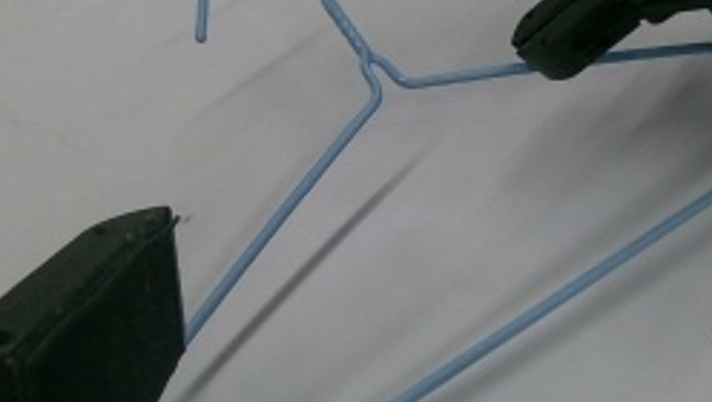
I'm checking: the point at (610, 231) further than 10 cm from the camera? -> yep
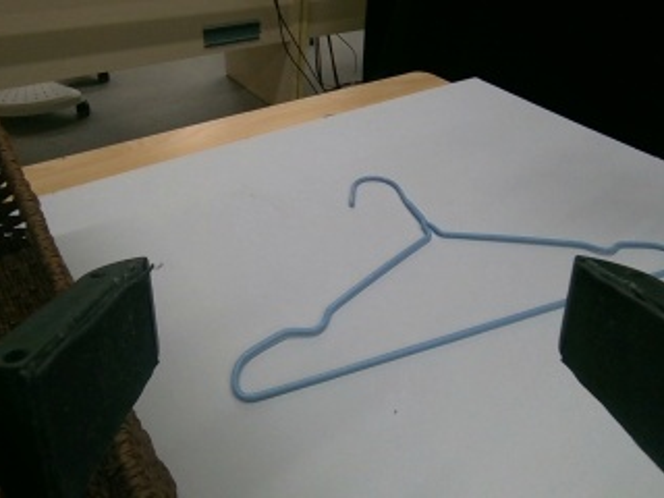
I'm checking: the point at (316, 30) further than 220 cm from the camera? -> nope
